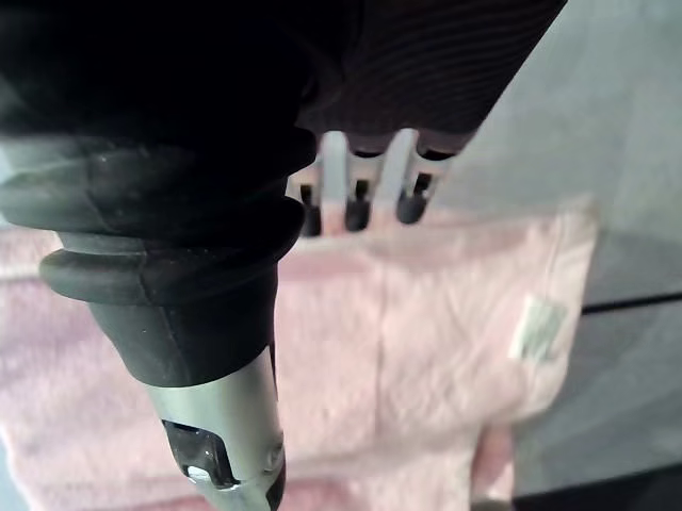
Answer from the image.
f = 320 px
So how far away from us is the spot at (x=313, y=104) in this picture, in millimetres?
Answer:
66 millimetres from the camera.
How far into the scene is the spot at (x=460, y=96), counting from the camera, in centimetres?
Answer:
Around 7.6 centimetres.
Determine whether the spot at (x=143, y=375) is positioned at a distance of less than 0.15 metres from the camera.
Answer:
yes
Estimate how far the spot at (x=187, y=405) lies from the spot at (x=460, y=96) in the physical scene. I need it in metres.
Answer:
Best guess: 0.096 metres.
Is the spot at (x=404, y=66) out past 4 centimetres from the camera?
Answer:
yes
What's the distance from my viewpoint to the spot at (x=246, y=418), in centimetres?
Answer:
The spot at (x=246, y=418) sits about 8.2 centimetres away.
